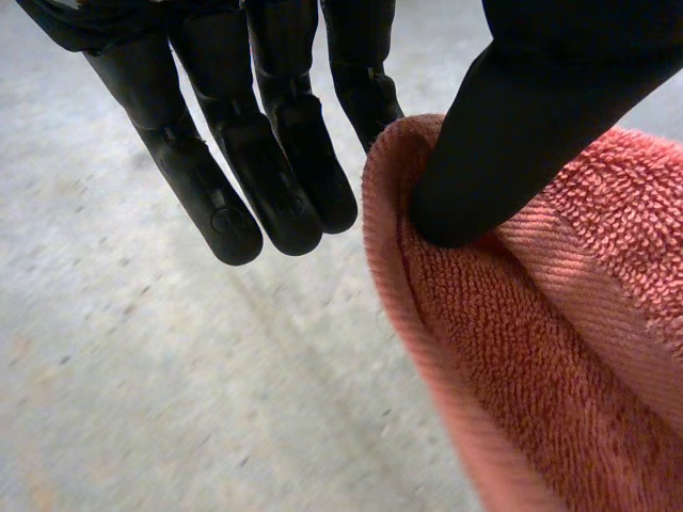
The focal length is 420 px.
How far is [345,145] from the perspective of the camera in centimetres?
88.3

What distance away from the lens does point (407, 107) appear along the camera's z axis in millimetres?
1067
